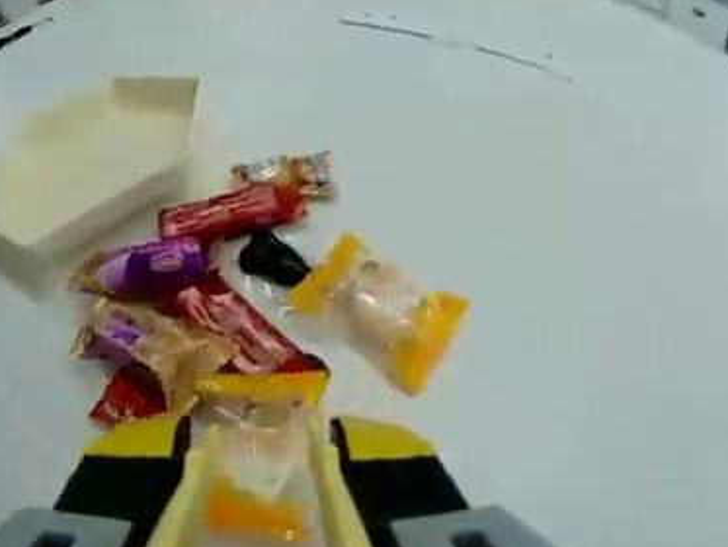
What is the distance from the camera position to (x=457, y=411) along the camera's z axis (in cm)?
16.7

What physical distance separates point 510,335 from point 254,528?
13.9 cm

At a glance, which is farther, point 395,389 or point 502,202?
point 502,202

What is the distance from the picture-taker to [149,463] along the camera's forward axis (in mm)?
72

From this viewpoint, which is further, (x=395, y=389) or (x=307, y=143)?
(x=307, y=143)

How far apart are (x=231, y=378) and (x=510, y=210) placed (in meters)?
0.185

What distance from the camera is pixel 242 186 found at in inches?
9.51

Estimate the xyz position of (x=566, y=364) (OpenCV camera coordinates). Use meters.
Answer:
(0.100, 0.044, 0.179)

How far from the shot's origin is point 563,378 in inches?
6.88

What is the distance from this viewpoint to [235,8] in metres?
0.524

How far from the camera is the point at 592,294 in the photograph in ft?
0.665

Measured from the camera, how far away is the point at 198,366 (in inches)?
6.13

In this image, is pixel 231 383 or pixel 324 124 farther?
pixel 324 124

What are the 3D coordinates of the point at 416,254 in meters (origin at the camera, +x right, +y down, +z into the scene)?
(0.028, -0.010, 0.219)

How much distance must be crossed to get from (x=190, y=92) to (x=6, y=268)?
205mm

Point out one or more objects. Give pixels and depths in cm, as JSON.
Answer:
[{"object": "broad white round-edged table", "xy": [584, 151], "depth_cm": 28.2}, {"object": "cream hexagonal tray", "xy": [86, 170], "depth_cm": 26.3}]

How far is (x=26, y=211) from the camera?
23.5 cm

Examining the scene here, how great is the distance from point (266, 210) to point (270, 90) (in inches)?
6.88
